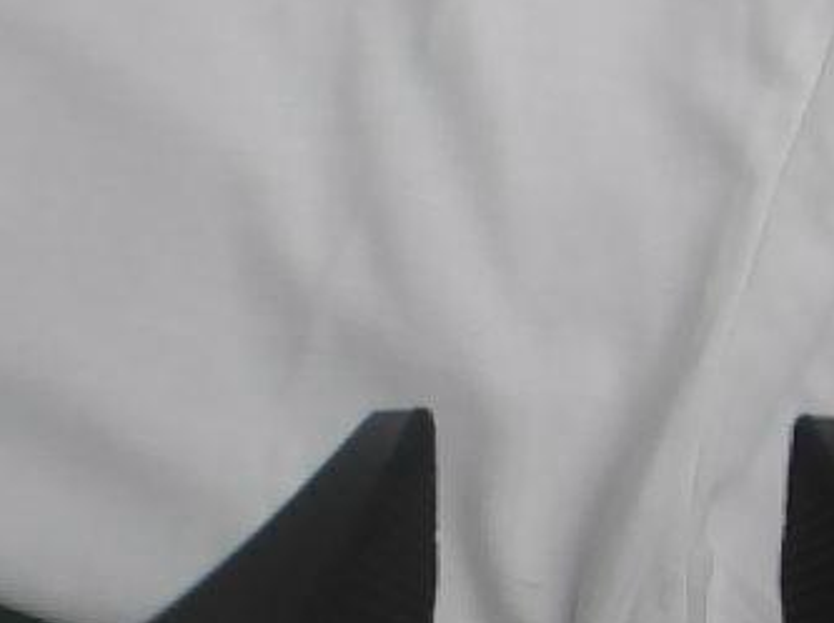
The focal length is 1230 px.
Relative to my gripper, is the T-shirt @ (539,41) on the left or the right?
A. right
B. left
B.

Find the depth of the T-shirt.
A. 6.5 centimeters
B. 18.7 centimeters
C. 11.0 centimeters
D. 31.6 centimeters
D.

